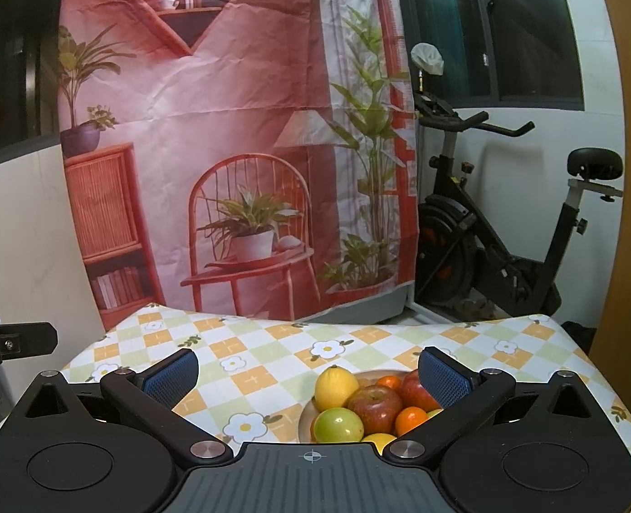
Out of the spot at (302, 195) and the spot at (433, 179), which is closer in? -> the spot at (302, 195)
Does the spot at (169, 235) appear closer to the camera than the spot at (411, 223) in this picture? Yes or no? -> yes
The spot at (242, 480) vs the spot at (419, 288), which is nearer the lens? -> the spot at (242, 480)
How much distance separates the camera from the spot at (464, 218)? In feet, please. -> 4.1 feet
